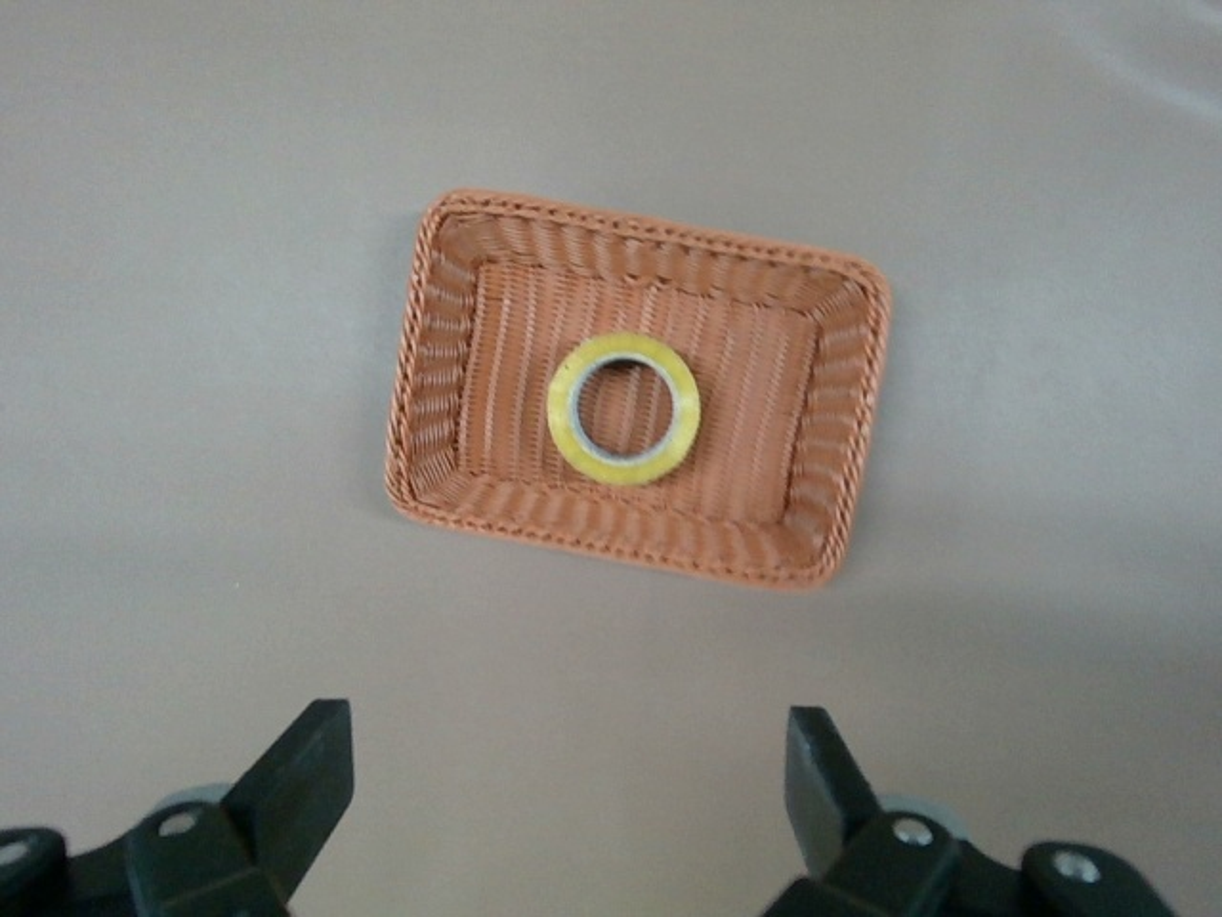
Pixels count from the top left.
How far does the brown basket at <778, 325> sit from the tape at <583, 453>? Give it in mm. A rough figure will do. 184 mm
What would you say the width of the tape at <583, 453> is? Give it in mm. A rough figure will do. 114 mm
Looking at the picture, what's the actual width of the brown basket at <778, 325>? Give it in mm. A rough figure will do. 343 mm
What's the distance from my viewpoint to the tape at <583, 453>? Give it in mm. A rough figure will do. 568 mm
